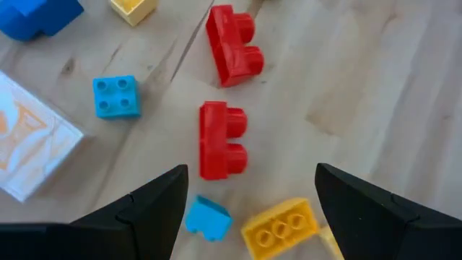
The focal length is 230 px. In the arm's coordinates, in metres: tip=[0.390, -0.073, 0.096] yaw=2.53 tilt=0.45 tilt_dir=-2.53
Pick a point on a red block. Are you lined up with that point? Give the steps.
Red block: pixel (221, 141)
Where the gripper would land: (229, 163)
Offset right in the image ≈ -0.005 m
Offset up in the image ≈ 0.018 m
Image right, in the arm's axes = (cos(yaw), sin(yaw)) = (cos(2.53), sin(2.53)) = (-0.819, 0.574)
Image up, in the arm's axes = (-sin(yaw), cos(yaw)) = (-0.574, -0.819)
Move = offset right × image right + offset up × image up = -0.005 × (-0.819, 0.574) + 0.018 × (-0.574, -0.819) = (-0.006, -0.018) m
Target = tip + move = (0.390, -0.073) + (-0.006, -0.018) = (0.384, -0.091) m
Length of the move = √((-0.006)² + (-0.018)²) = 0.019 m
Lined up (within 0.02 m)? 0.019 < 0.02, so yes
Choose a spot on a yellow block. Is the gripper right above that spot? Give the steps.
Yellow block: pixel (280, 227)
Where the gripper would land: (229, 163)
Offset right in the image ≈ 0.048 m
Offset up in the image ≈ -0.058 m
Image right, in the arm's axes = (cos(yaw), sin(yaw)) = (cos(2.53), sin(2.53)) = (-0.819, 0.574)
Image up, in the arm's axes = (-sin(yaw), cos(yaw)) = (-0.574, -0.819)
Move = offset right × image right + offset up × image up = 0.048 × (-0.819, 0.574) + (-0.058) × (-0.574, -0.819) = (-0.006, 0.075) m
Target = tip + move = (0.390, -0.073) + (-0.006, 0.075) = (0.384, 0.002) m
Length of the move = √((-0.006)² + 0.075²) = 0.075 m
Lined up (within 0.02 m)? 0.075 ≥ 0.02, so no
